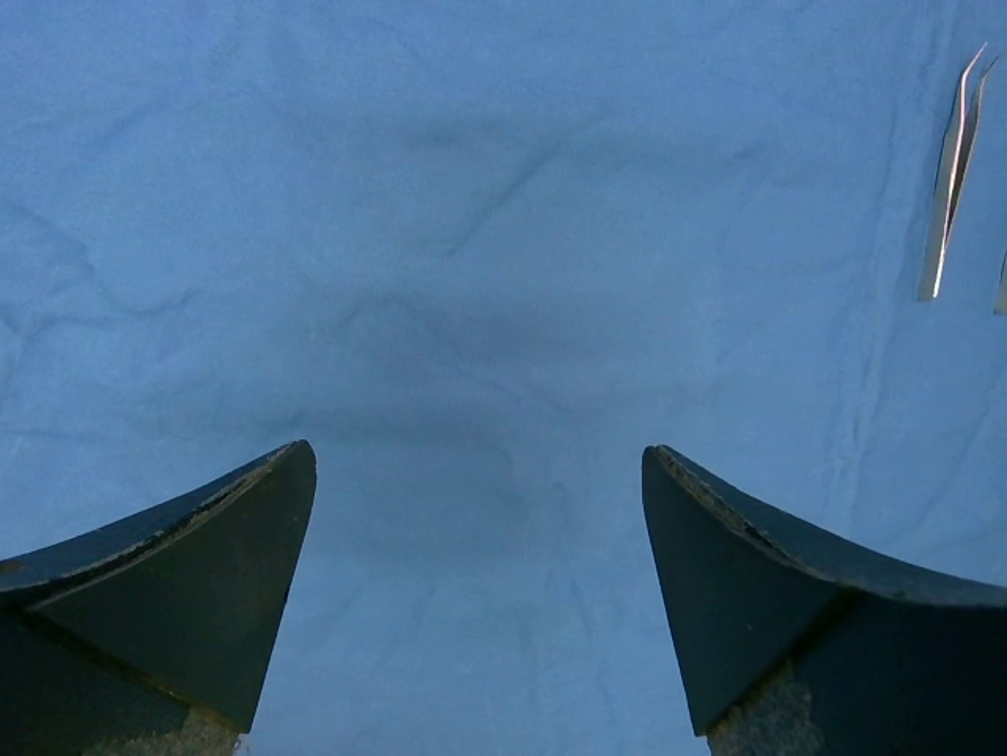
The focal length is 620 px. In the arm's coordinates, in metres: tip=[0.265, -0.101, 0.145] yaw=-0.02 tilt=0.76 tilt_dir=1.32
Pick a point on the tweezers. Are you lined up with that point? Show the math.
Tweezers: pixel (960, 134)
Going straight down, the gripper lands at: (431, 381)
Offset right in the picture ≈ 0.260 m
Offset up in the picture ≈ 0.117 m
Picture right, in the arm's axes = (cos(yaw), sin(yaw)) = (cos(-0.02), sin(-0.02)) = (1.000, -0.020)
Picture up, in the arm's axes = (-sin(yaw), cos(yaw)) = (0.020, 1.000)
Move = offset right × picture right + offset up × picture up = 0.260 × (1.000, -0.020) + 0.117 × (0.020, 1.000) = (0.262, 0.112) m
Target = tip + move = (0.265, -0.101) + (0.262, 0.112) = (0.527, 0.011) m
Length of the move = √(0.262² + 0.112²) = 0.285 m
Lined up (within 0.02 m)? 0.285 ≥ 0.02, so no
